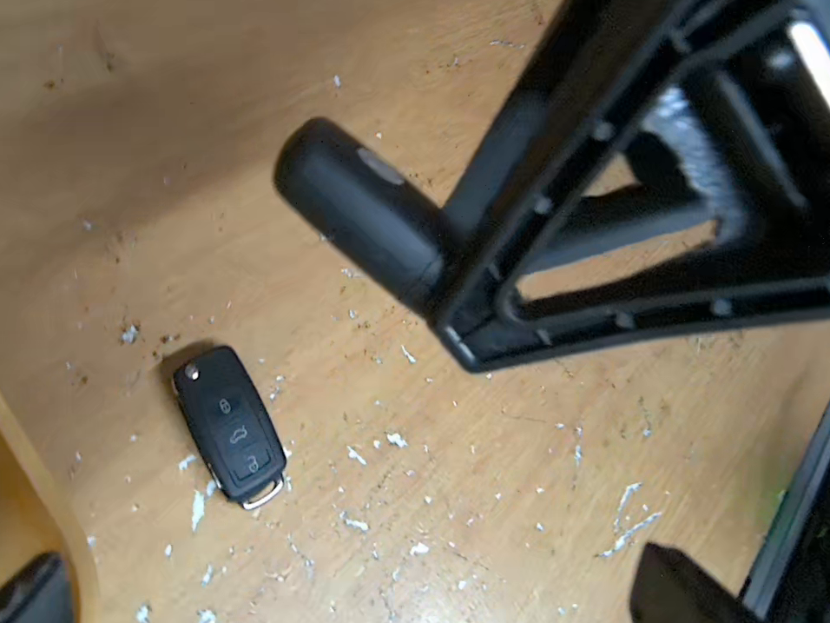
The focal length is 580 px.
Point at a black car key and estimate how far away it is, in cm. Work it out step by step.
Location: (230, 423)
Edges: (197, 446), (266, 412)
Span in pixels = sqrt((266 - 197)^2 + (446 - 412)^2) = 77 px
Physical span ≈ 3.3 cm
Distance = focal length * physical span / span in pixels = 580 * 3.3 / 77 = 24.9 cm
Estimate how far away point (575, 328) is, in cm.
10.8
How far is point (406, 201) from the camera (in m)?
0.113
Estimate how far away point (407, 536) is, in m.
0.294
